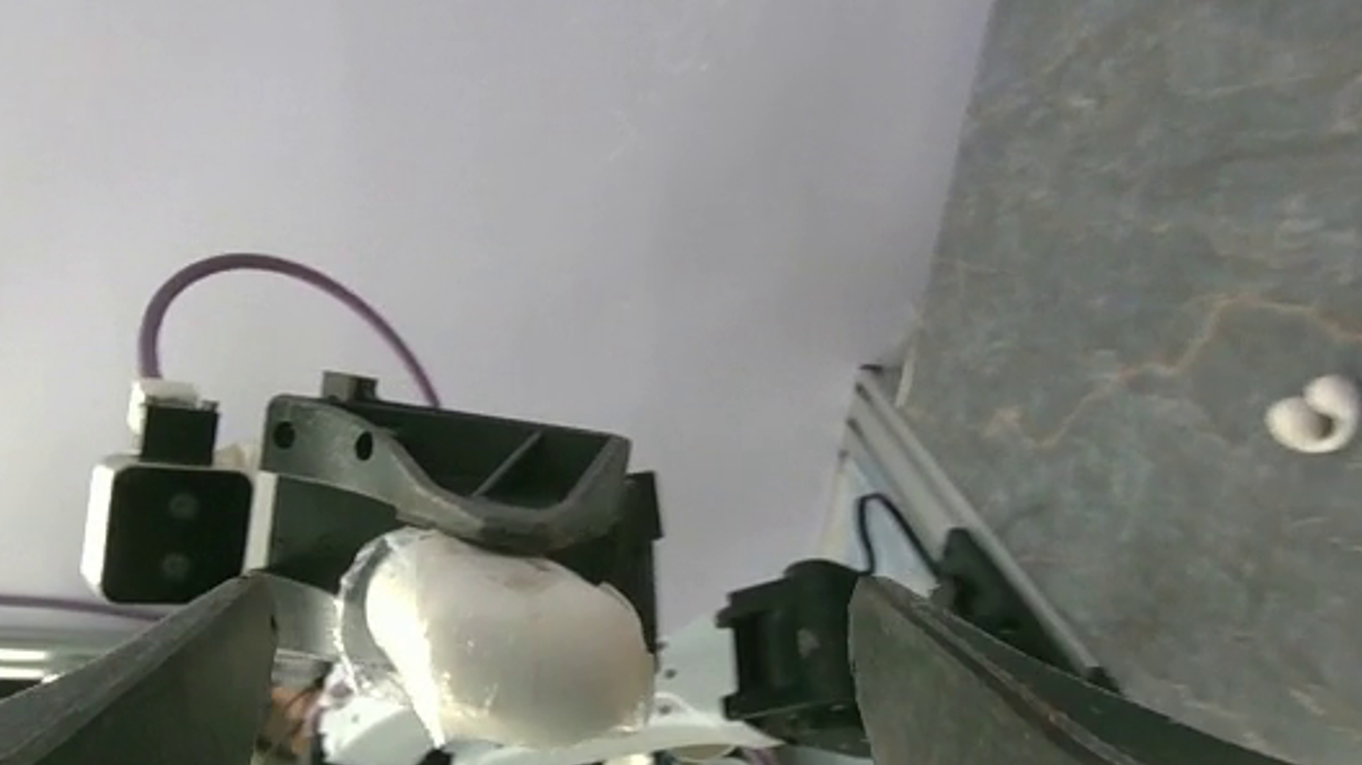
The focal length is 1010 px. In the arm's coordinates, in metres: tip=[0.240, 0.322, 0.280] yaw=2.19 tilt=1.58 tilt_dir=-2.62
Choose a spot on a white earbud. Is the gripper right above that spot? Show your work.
White earbud: at (1319, 422)
Going straight down, the gripper lands: right of the image
Error right in the image ≈ -0.078 m
Error up in the image ≈ 0.155 m
Image right, in the arm's axes = (cos(yaw), sin(yaw)) = (cos(2.19), sin(2.19)) = (-0.580, 0.814)
Image up, in the arm's axes = (-sin(yaw), cos(yaw)) = (-0.814, -0.580)
Move = error right × image right + error up × image up = -0.078 × (-0.580, 0.814) + 0.155 × (-0.814, -0.580) = (-0.081, -0.153) m
New position = tip + move = (0.240, 0.322) + (-0.081, -0.153) = (0.159, 0.169) m
Distance to move = √((-0.081)² + (-0.153)²) = 0.173 m
Lined up (within 0.02 m)? 0.173 ≥ 0.02, so no
